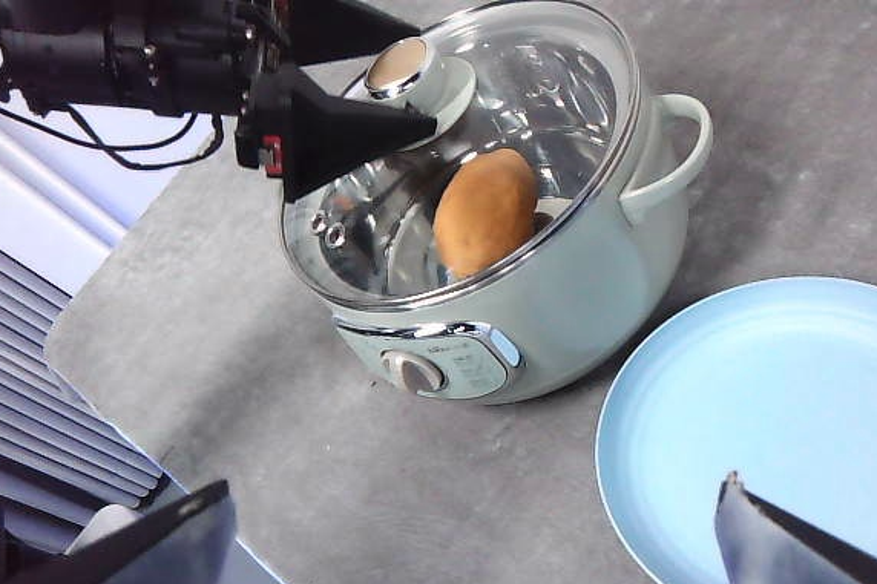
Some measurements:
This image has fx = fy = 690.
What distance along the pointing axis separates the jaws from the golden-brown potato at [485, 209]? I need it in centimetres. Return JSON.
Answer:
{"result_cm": 32.2}
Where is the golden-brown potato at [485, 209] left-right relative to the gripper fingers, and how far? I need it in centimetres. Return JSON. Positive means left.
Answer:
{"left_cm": -0.5}
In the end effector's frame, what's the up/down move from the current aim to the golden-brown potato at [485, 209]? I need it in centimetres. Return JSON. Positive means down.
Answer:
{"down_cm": -0.8}
